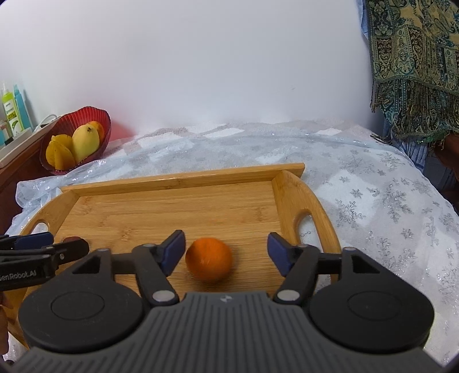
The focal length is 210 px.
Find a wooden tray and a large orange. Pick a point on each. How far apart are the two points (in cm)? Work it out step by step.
Wooden tray: pixel (236, 206), depth ≈ 23.3 cm
Large orange: pixel (209, 257), depth ≈ 15.2 cm
Offset in the image plane ≈ 3.8 cm
Depth offset = 23.3 - 15.2 = 8.1 cm
Straight-line distance = √(offset in the image plane² + depth offset²) = √(3.8² + 8.1²) = 8.9 cm
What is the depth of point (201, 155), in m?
0.371
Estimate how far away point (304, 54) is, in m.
0.440
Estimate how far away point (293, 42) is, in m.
0.424
